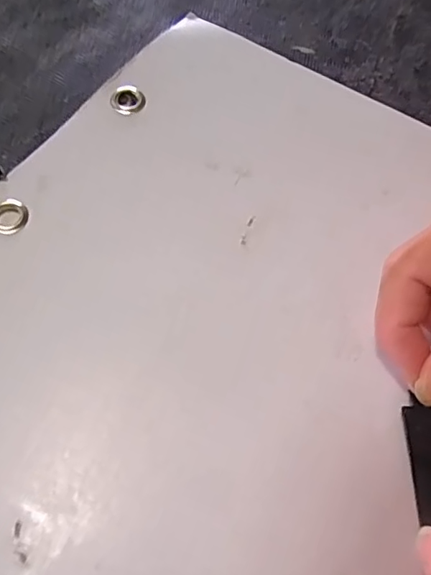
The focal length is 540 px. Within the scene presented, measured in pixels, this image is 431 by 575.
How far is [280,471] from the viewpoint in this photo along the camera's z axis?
0.180 metres

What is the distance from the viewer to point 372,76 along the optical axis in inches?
10.67

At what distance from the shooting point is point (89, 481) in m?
0.174

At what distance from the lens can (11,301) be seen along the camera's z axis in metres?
0.202

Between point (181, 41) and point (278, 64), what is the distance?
0.051 m

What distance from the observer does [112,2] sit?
289 mm

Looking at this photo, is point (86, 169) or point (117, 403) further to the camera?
point (86, 169)

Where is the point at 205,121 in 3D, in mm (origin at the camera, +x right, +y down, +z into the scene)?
(-5, -77, 248)

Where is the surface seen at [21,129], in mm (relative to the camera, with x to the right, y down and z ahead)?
(-88, -72, 243)

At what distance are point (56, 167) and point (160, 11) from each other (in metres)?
0.120

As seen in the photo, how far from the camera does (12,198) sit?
0.220 m

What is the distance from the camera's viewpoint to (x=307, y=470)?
0.589 ft

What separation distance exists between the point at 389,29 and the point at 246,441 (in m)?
0.236

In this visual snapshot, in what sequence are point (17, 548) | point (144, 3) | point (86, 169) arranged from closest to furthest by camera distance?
point (17, 548)
point (86, 169)
point (144, 3)

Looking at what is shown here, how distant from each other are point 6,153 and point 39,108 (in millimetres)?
29

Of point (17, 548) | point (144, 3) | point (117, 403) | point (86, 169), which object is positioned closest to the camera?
point (17, 548)

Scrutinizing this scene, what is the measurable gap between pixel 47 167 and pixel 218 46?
0.111 m

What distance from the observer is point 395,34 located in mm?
287

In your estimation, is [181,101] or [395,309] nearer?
[395,309]

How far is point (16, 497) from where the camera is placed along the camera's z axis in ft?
0.557

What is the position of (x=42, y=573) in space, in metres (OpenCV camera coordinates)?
(-0.050, 0.083, 0.159)

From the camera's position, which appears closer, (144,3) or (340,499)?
(340,499)

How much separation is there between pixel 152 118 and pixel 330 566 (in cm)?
19.3
